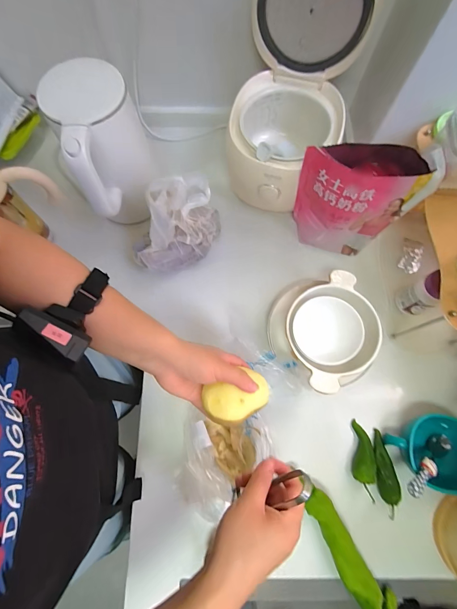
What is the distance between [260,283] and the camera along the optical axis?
641 mm

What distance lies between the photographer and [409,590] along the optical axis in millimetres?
472

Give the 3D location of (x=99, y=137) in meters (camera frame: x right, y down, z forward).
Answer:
(-0.205, -0.266, 0.472)

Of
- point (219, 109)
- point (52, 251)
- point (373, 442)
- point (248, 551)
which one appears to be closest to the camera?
point (248, 551)

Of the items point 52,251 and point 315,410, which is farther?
point 315,410

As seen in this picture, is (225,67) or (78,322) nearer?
(78,322)

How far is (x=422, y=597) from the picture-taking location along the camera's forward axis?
0.467m

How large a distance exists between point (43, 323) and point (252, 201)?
0.498m

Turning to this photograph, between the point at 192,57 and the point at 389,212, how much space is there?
0.557 metres

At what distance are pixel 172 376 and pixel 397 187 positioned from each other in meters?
0.428

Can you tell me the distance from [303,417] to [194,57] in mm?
802

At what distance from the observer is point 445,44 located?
456 millimetres

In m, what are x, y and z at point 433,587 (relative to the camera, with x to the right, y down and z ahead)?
(0.327, 0.450, 0.472)

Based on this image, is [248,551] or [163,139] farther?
[163,139]

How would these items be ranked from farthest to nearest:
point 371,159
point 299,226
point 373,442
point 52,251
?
point 299,226, point 373,442, point 371,159, point 52,251

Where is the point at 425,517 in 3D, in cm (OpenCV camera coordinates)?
(32.2, 34.8, 48.5)

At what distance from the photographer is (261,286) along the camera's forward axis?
0.638 meters

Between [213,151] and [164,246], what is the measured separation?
35.6 centimetres

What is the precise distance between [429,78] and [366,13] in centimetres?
14.9

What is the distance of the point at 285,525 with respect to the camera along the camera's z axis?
11.55 inches

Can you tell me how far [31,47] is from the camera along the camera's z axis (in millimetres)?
623

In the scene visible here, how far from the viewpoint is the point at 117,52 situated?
64.2 centimetres

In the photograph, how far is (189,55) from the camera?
66.1cm
